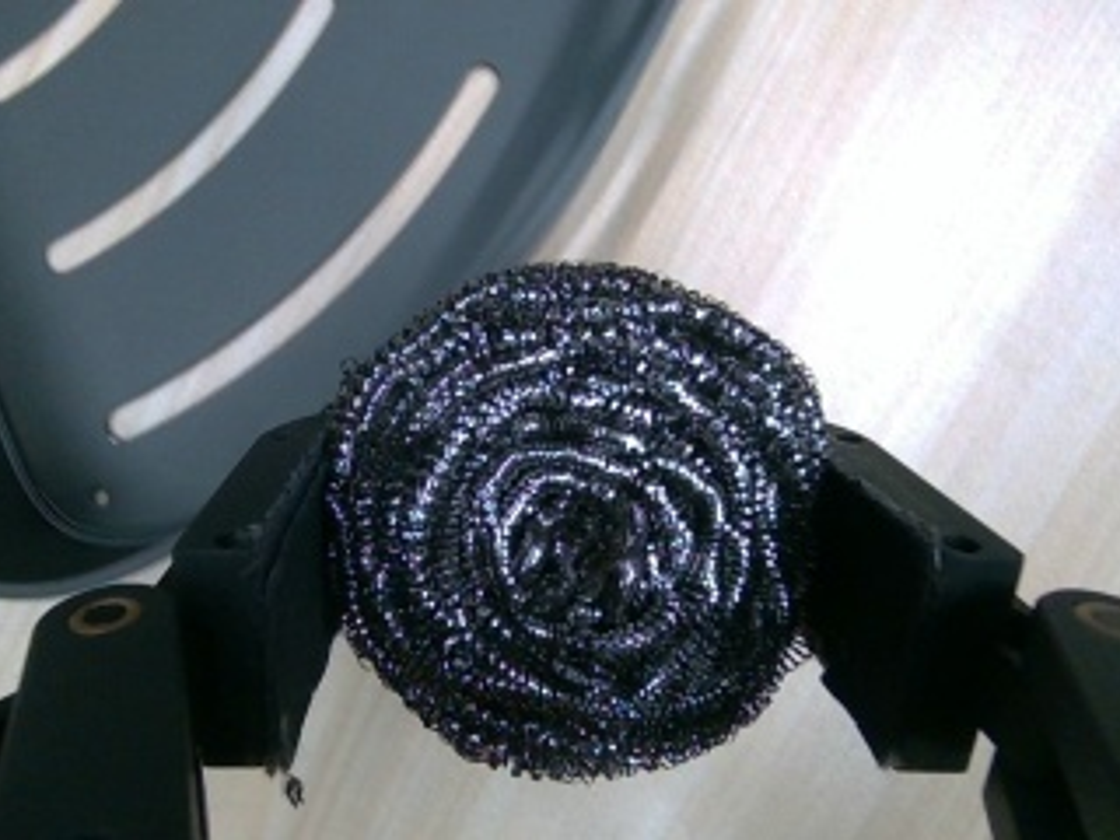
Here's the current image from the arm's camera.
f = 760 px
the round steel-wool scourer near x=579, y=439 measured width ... 5.3 cm
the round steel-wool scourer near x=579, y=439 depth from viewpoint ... 7.8 cm
